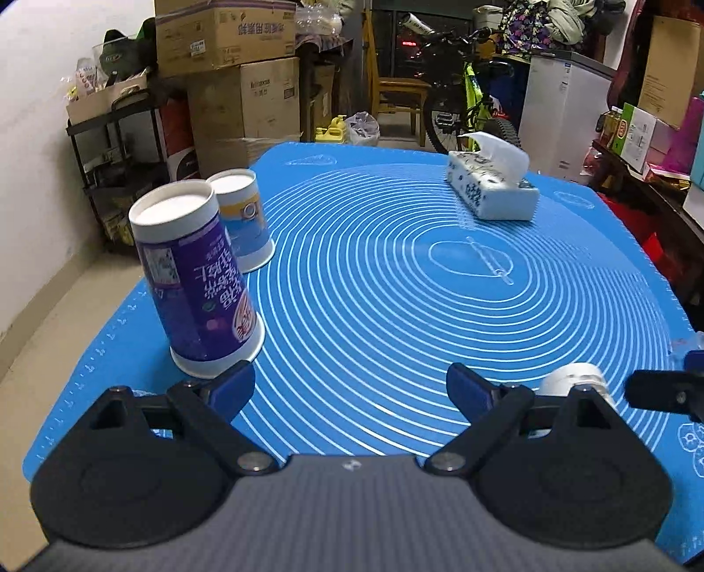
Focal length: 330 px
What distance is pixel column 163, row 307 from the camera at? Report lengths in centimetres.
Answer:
19 centimetres.
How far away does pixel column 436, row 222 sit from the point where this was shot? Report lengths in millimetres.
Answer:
402 millimetres.
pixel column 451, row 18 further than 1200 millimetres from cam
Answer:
Yes.
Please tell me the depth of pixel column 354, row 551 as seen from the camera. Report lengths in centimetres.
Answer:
4 centimetres.
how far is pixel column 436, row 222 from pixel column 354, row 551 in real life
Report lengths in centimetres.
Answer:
40 centimetres.
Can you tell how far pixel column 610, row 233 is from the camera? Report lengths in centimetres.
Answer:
42 centimetres.
